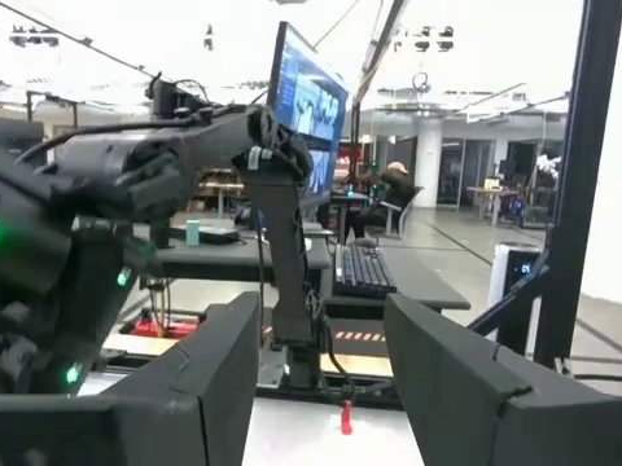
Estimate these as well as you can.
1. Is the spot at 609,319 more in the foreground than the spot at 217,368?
No.
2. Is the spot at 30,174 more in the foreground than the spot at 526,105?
Yes.
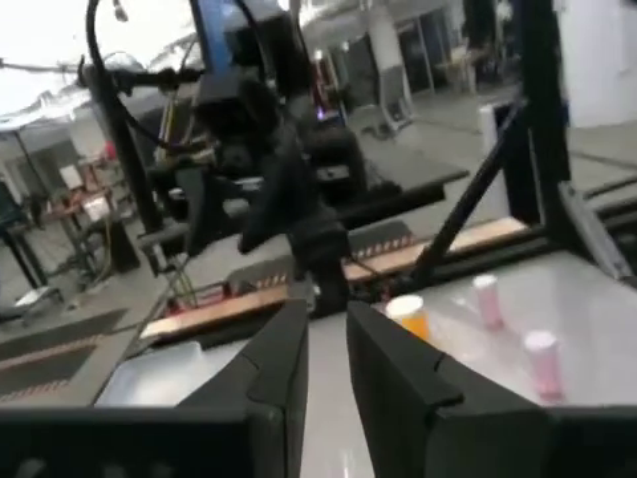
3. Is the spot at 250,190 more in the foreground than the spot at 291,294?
Yes.
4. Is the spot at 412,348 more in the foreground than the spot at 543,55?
Yes.
